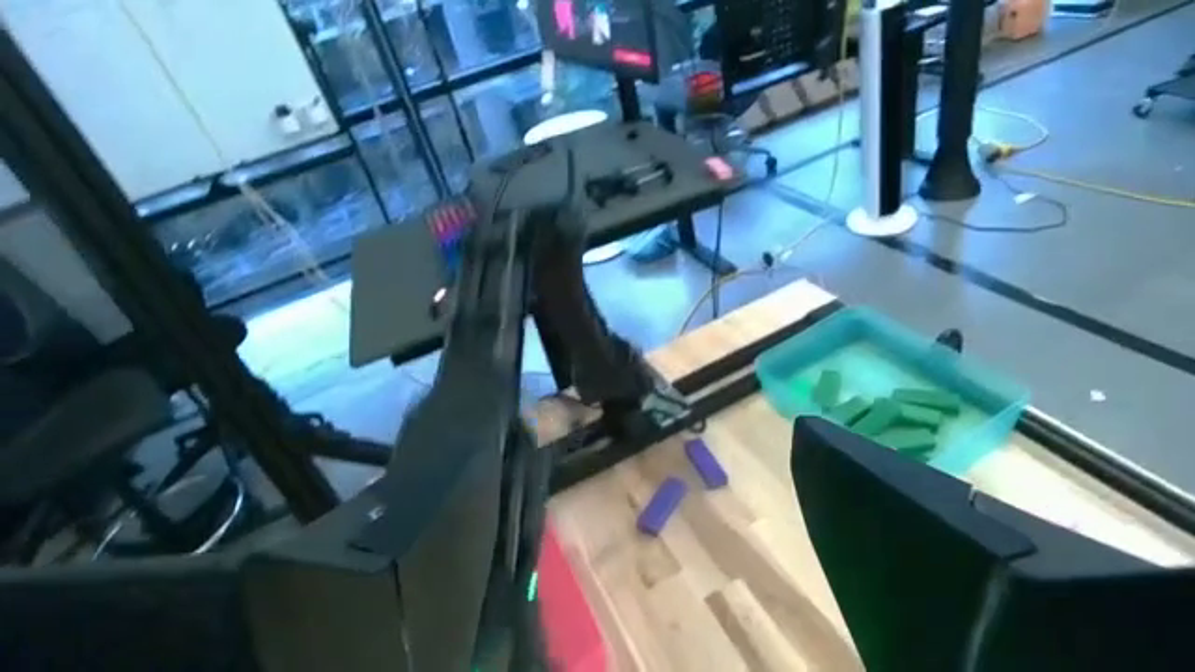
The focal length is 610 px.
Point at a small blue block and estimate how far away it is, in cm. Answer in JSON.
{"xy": [669, 493], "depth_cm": 71.5}
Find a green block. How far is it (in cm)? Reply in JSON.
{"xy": [943, 402], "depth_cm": 72.2}
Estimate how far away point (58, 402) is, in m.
1.828
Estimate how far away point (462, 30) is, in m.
3.242
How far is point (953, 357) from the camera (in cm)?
72.3
